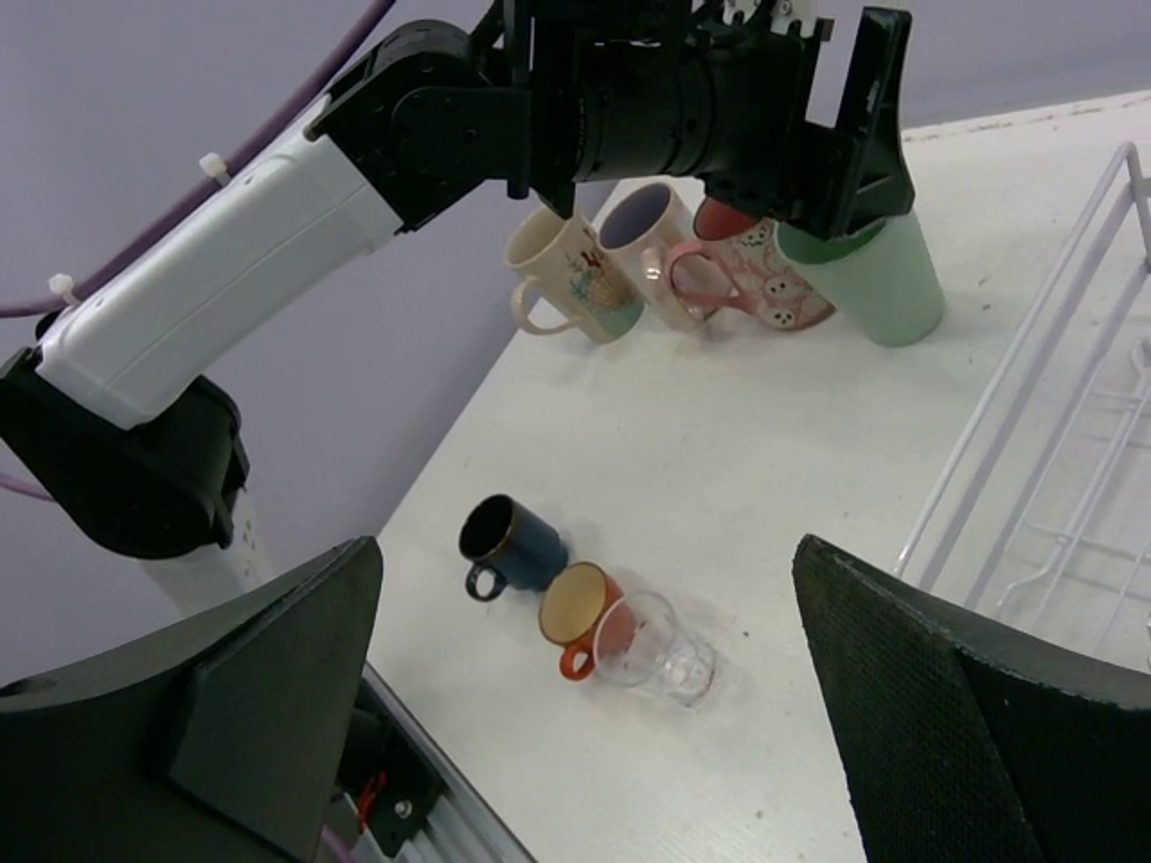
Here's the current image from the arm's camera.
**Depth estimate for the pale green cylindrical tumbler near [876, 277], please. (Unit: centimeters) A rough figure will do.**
47

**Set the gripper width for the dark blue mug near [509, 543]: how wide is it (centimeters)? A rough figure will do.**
8

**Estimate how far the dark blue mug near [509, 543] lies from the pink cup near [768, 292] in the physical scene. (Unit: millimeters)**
292

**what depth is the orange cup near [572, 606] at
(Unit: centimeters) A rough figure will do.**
52

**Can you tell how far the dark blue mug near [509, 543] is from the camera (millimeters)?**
572

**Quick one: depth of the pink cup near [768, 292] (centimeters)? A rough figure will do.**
57

